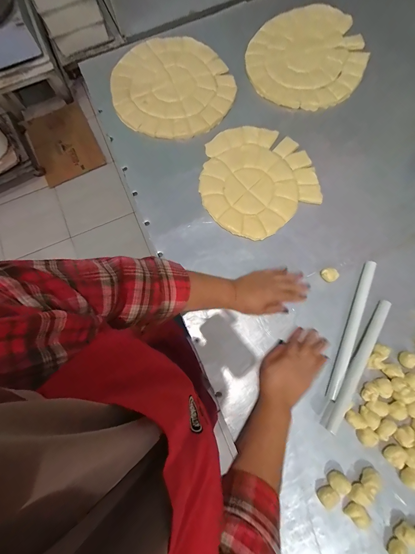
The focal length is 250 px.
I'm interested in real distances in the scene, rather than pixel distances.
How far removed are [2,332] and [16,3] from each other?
2284 millimetres

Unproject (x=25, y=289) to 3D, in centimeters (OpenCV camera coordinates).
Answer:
(-16.0, 1.1, 22.3)

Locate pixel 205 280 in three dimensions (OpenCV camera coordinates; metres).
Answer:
(-0.003, 0.005, 0.462)

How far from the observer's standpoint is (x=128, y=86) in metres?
0.67

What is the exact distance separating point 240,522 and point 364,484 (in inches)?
9.79

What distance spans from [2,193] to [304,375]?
2.04 metres

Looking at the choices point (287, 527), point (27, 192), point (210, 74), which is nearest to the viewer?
point (287, 527)

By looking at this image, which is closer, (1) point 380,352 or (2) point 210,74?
(1) point 380,352

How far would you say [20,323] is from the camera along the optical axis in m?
0.18

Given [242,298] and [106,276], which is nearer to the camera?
[106,276]

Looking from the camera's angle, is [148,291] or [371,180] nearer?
[148,291]

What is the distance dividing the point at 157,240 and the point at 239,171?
0.25 meters

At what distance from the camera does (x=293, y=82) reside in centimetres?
66.2

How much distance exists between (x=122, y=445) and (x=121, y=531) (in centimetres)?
4.7

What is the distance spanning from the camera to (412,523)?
41.8cm

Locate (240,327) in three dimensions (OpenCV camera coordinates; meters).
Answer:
(0.067, 0.101, 0.513)

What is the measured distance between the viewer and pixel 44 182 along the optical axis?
167.6 cm

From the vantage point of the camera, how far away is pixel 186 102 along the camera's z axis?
2.169 feet

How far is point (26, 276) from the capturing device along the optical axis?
23.9 centimetres

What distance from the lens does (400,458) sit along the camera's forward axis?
424mm

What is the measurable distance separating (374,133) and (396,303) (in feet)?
1.33

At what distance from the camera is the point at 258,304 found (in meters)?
0.48

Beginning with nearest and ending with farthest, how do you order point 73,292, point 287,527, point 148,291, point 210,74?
point 73,292 → point 148,291 → point 287,527 → point 210,74
